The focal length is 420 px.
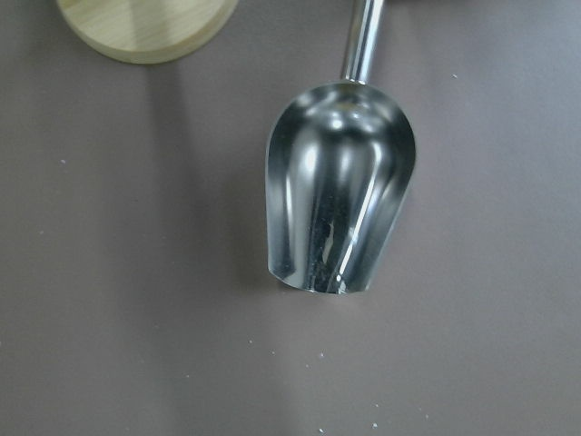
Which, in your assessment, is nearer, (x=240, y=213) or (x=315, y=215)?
(x=315, y=215)

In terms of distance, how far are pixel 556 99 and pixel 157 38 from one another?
29.6 cm

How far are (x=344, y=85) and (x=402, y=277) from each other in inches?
5.64

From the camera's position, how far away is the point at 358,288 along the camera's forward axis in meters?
0.292

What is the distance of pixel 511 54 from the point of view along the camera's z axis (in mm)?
308

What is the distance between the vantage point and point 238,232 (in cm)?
31.6

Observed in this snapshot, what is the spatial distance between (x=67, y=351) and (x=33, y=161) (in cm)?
15.0

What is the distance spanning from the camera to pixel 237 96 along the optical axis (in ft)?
1.043

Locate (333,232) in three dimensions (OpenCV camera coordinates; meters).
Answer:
(0.029, 0.011, 0.288)

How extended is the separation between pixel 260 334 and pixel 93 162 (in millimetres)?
184

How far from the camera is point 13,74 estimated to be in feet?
1.075

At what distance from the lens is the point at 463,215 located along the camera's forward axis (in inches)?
12.10

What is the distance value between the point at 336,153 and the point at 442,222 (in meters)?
0.096

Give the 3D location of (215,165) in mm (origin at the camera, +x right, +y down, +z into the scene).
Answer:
(-57, -39, 318)

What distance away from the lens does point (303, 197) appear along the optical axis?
0.285 m

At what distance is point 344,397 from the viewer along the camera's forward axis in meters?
0.310

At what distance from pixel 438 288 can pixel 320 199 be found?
0.111 metres

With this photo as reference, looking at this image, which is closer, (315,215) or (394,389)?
(315,215)

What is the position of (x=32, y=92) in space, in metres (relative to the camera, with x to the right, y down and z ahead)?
(-0.202, -0.097, 0.326)

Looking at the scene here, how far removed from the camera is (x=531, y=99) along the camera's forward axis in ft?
1.005
